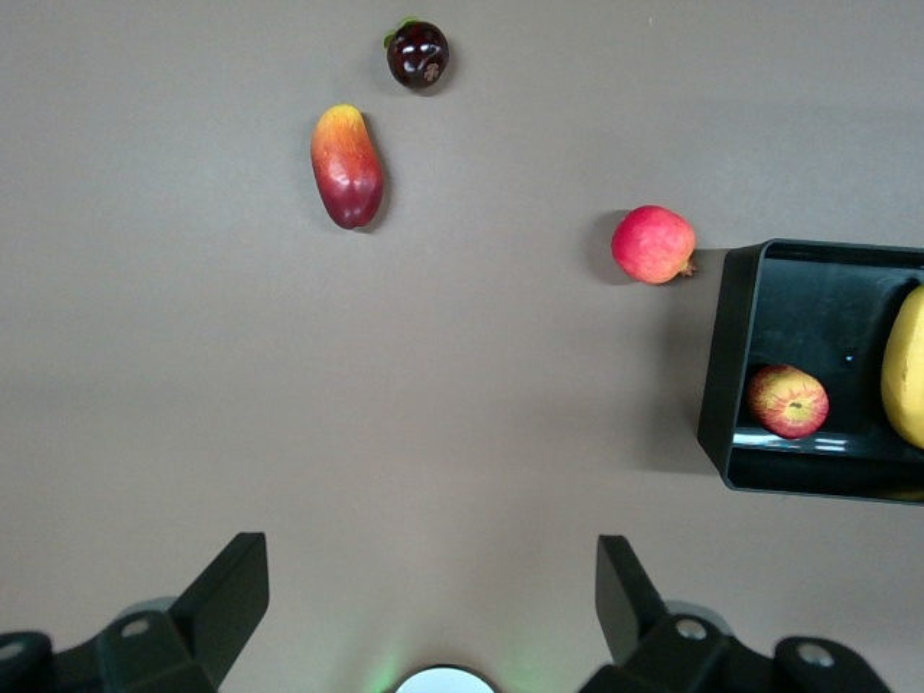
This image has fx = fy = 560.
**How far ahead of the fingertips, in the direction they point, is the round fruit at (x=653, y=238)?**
Only counting the approach direction, the round fruit at (x=653, y=238) is forward of the fingertip plane by 0.381 meters.

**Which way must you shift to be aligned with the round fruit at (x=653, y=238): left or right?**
To reach the round fruit at (x=653, y=238), the hand has to go right.

